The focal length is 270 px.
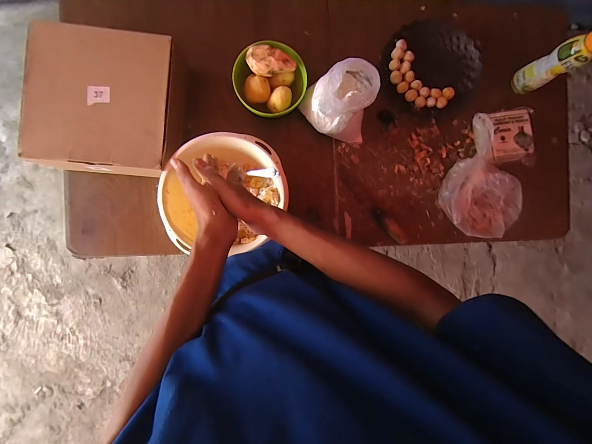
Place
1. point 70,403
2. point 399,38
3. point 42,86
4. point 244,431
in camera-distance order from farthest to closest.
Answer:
point 70,403 > point 399,38 > point 42,86 > point 244,431

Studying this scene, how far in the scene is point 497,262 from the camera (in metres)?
1.501

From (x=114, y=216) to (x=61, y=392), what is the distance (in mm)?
1324

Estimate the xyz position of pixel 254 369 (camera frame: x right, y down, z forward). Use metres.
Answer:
(-0.035, 0.127, 0.231)

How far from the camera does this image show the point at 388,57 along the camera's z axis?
644 millimetres

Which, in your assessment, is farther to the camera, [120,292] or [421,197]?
[120,292]

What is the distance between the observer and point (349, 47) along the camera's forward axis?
0.650 meters

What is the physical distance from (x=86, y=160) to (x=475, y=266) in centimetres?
173.8

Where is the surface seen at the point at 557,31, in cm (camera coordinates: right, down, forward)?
(65.4, -47.6, 66.8)

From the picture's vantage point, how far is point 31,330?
1303mm

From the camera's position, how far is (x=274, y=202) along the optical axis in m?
0.554

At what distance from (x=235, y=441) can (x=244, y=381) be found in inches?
2.17

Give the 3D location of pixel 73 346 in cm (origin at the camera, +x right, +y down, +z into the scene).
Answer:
(-110.0, 61.6, 132.3)

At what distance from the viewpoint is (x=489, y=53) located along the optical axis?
28.35 inches

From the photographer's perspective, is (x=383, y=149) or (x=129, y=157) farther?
(x=383, y=149)

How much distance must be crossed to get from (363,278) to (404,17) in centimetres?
67.8

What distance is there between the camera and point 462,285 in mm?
1462

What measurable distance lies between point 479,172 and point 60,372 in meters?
1.913

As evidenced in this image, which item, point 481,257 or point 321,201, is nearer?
point 321,201

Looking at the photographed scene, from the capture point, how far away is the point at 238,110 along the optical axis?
65.0cm

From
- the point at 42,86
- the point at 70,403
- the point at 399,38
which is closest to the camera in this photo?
the point at 42,86

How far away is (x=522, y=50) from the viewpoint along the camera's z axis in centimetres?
69.2

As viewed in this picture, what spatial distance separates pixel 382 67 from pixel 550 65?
350mm
